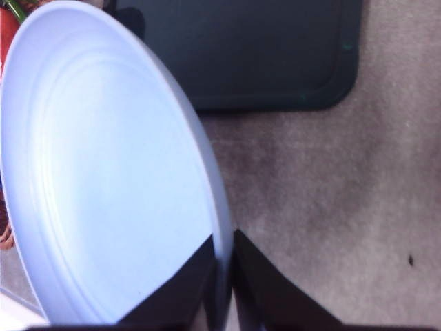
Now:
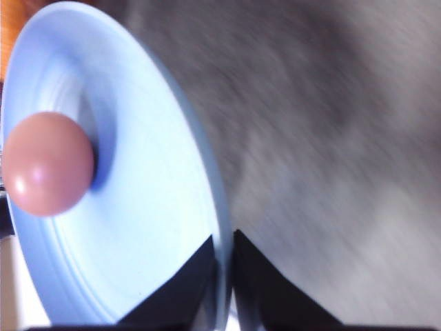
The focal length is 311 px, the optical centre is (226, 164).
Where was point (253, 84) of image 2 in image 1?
hidden
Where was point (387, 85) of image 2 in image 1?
[275, 189]
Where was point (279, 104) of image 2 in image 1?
hidden
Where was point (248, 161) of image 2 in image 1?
hidden
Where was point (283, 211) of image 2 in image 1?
hidden
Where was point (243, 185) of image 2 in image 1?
hidden
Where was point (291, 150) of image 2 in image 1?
hidden
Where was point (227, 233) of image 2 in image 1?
on the gripper
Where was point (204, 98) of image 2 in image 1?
hidden
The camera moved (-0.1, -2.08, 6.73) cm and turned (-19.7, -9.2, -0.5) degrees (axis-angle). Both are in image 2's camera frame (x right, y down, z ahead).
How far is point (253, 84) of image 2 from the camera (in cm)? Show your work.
In image 1: hidden, so can't triangulate
Estimated depth ≈ 18.0 cm
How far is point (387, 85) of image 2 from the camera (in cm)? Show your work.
In image 1: (275, 189)
Lens distortion: small
Without the rotation = (275, 189) rotated by (19.7, 9.2, 0.5) degrees = (331, 79)
Parallax in x = 331 - 387 = -56 px
Pixels from centre = 331 - 226 = 105 px
Depth = (focal length · move right - pixels from centre · move ahead) / parallax = (311 · (-0.1) - 105 · 6.73) / (-56) = (-31.1 - 706.65) / (-56) = -737.75 / (-56) = 13.2 cm
